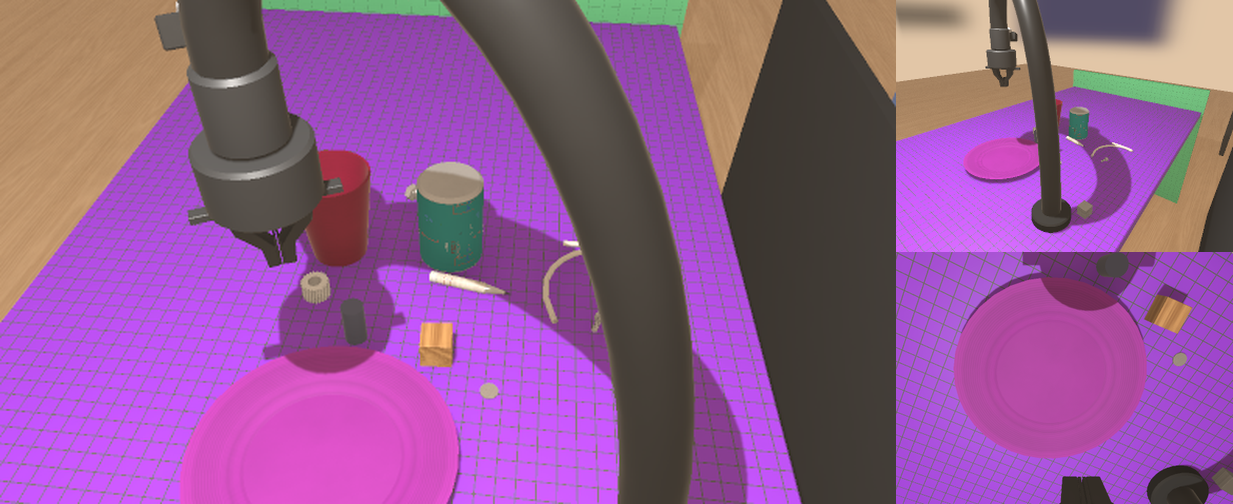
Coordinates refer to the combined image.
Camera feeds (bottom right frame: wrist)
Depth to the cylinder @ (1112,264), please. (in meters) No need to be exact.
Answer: 0.28 m
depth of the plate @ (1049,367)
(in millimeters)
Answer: 361 mm
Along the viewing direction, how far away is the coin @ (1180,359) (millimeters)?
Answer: 375 mm
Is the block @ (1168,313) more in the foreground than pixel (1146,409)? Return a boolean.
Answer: true
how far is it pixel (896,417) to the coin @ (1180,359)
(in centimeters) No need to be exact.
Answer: 39 cm
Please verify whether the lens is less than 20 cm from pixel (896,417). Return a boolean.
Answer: false
